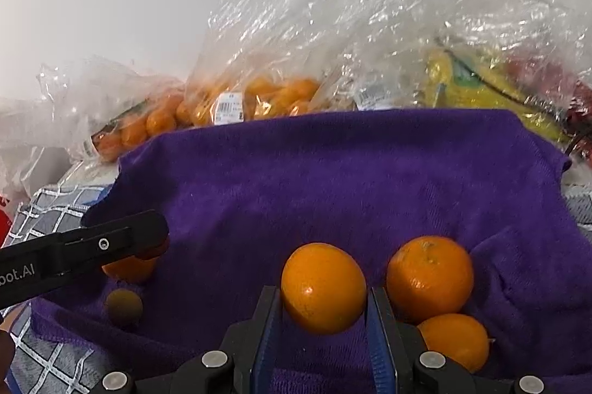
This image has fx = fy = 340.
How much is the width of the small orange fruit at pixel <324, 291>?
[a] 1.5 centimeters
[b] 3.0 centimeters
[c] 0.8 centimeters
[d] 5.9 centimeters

b

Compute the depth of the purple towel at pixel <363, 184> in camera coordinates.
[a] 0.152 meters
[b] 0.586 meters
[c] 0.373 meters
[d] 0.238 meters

d

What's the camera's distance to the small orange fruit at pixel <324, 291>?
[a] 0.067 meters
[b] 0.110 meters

b

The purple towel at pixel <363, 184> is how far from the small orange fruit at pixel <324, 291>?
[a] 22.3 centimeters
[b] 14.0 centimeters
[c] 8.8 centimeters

b

